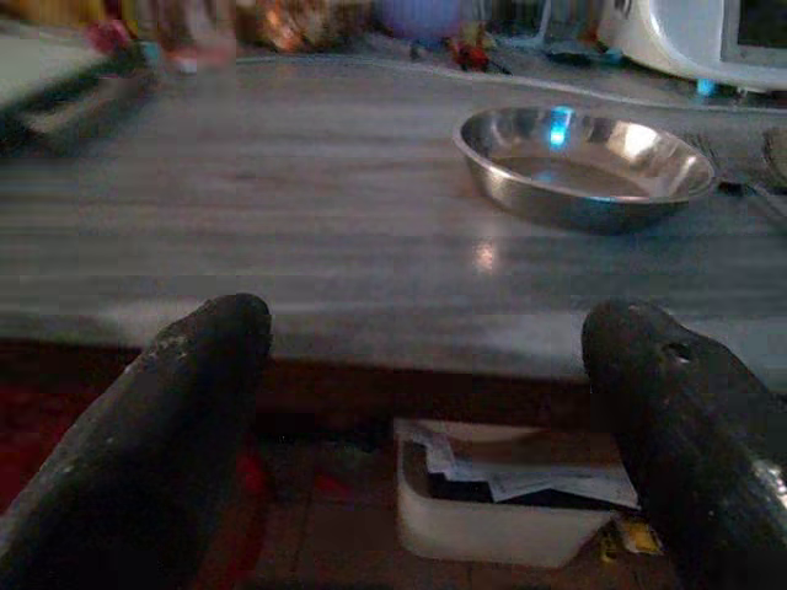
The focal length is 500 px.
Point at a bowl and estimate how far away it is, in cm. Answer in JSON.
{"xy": [585, 166], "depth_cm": 29.4}
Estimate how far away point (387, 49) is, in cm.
50.0
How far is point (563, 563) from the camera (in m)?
0.773
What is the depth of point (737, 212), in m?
0.276
